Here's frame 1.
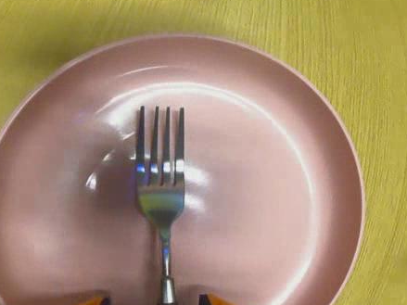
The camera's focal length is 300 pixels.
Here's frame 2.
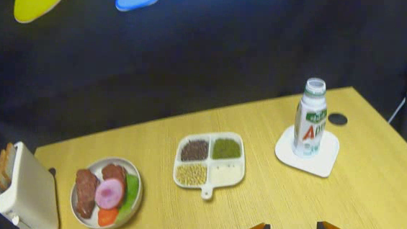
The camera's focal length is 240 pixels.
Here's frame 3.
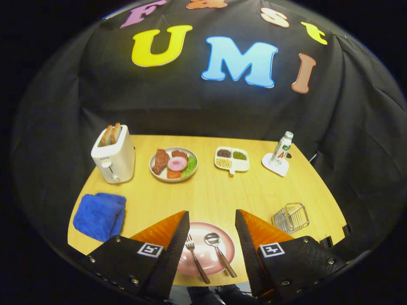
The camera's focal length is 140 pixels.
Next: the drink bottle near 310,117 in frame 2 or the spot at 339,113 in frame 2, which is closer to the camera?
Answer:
the drink bottle near 310,117 in frame 2
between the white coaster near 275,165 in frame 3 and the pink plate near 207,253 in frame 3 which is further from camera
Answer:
the white coaster
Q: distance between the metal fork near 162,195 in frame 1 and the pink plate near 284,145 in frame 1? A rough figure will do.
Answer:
80 millimetres
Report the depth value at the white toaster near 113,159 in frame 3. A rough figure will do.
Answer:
362 millimetres
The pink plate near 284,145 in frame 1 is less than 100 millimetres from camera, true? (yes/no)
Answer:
no
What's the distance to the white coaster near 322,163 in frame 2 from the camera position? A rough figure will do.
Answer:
456 millimetres
